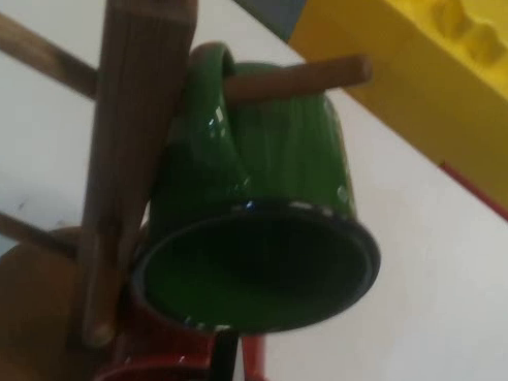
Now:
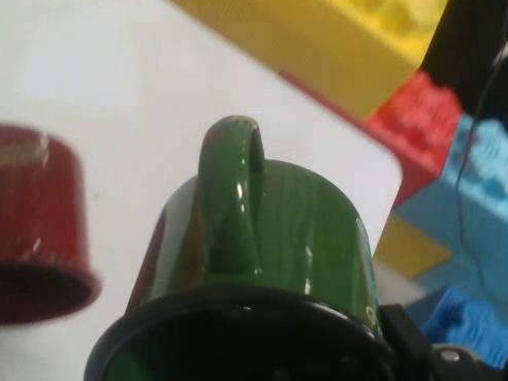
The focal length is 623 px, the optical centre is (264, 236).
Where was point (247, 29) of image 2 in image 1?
[411, 120]
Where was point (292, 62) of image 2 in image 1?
[455, 155]
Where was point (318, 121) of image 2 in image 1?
[493, 227]
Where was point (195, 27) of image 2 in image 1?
[375, 122]
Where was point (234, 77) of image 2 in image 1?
[409, 175]
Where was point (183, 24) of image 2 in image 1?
[363, 118]
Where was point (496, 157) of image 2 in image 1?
out of view
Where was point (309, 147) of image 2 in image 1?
[481, 253]
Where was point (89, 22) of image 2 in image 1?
hidden
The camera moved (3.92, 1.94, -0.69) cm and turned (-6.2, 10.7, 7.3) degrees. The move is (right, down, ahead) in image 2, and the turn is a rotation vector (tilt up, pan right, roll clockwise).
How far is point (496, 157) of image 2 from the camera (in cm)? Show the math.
In image 1: out of view, so can't triangulate
Depth by eye ≈ 104.7 cm
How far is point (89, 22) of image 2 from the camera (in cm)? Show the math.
In image 1: hidden, so can't triangulate
Depth by eye ≈ 52.4 cm
